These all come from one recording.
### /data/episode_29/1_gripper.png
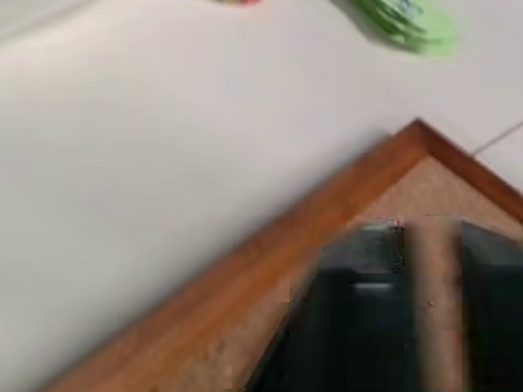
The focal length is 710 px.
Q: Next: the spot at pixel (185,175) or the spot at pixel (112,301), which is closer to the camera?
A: The spot at pixel (112,301)
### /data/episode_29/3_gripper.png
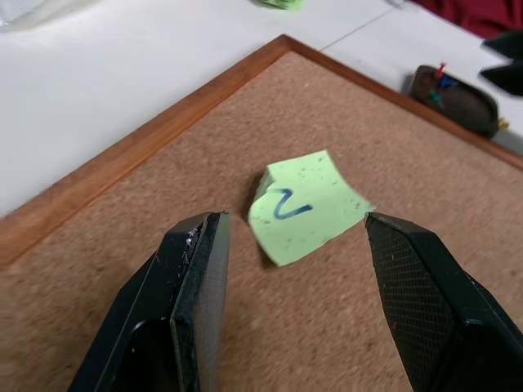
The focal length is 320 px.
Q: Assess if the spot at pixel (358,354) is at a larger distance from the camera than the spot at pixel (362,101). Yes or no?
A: No
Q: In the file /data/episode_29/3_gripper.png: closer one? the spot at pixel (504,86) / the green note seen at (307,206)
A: The green note seen at (307,206)
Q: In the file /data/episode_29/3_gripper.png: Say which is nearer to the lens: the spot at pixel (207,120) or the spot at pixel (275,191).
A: The spot at pixel (275,191)
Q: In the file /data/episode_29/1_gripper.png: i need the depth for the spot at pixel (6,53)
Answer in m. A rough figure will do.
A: 0.30 m
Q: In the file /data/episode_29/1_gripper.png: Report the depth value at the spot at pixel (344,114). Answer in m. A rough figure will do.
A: 0.34 m
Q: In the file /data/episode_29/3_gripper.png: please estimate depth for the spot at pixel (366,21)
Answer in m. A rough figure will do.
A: 0.41 m
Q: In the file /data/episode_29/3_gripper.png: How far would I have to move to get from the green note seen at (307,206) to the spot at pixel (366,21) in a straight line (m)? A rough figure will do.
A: 0.35 m
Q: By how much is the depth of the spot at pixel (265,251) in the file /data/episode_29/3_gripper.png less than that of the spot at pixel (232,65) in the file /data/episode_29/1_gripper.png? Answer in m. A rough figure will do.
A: 0.19 m
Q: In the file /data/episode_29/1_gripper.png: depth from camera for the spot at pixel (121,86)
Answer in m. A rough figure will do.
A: 0.31 m
